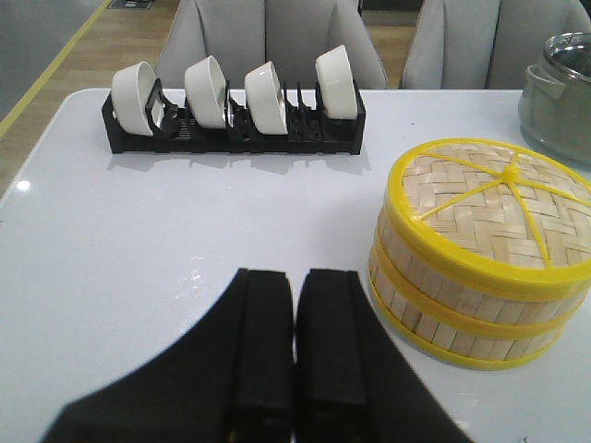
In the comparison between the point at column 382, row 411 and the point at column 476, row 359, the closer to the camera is the point at column 382, row 411.
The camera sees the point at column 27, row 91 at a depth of 2476 mm.
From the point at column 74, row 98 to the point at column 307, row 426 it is 910 mm.
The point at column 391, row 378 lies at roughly 78 mm from the camera.
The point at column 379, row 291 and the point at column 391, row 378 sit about 440 mm from each other.
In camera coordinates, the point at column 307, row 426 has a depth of 72 mm.
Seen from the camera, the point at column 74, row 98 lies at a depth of 850 mm.
